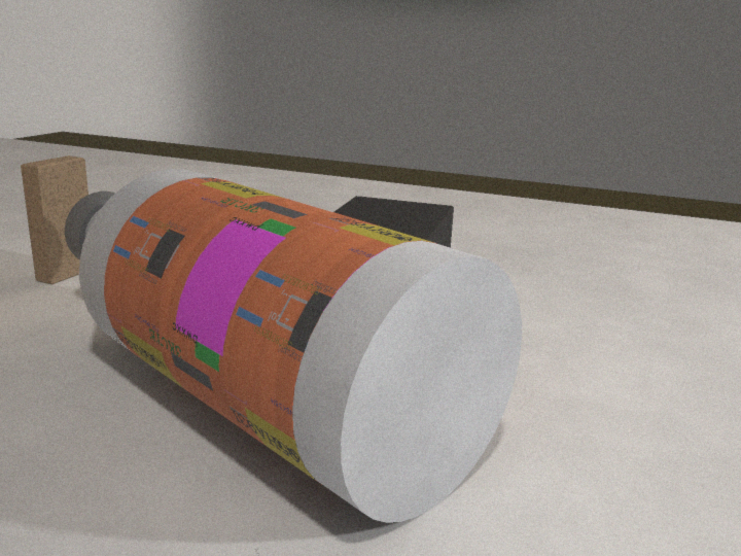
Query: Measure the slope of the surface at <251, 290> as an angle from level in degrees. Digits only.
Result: 53
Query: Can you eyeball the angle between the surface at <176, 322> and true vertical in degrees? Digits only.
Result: 8
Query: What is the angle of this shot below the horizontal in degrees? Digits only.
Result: 20
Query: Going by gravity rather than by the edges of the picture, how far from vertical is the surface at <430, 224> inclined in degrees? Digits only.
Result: 89
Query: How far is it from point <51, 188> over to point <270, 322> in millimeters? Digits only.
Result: 184
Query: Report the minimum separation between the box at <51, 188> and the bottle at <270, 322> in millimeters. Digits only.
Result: 36
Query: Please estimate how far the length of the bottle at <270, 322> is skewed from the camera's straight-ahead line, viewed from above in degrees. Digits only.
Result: 46
